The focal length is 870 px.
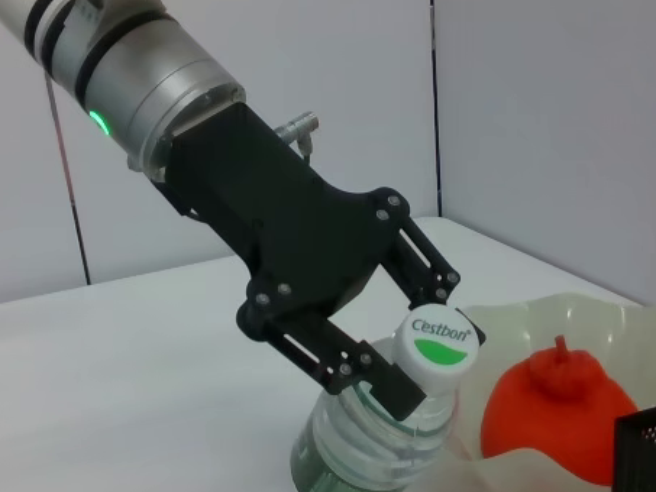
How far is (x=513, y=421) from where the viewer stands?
0.49 m

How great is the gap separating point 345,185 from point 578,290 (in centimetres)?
29.8

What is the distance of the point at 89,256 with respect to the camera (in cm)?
88.0

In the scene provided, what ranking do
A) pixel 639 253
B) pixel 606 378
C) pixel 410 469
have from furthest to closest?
pixel 639 253 → pixel 606 378 → pixel 410 469

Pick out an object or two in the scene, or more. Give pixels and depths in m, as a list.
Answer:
- bottle (369, 452): 0.391 m

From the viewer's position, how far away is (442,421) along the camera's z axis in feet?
1.28

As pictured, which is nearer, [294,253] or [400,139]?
[294,253]

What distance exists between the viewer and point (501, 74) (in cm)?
84.4

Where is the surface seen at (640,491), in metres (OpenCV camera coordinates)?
(0.118, 0.093, 0.334)

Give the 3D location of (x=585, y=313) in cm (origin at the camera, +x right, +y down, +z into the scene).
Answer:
(17.3, 4.6, 59.5)

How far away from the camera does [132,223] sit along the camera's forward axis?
0.89 meters

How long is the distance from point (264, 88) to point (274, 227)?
0.56m

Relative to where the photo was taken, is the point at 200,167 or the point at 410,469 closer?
the point at 200,167

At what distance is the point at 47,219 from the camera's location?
0.85 metres

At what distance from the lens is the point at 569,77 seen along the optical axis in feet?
2.47

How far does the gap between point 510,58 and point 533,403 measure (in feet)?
1.41

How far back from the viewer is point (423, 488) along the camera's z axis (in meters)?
0.50

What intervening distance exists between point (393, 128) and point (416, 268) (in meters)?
0.59
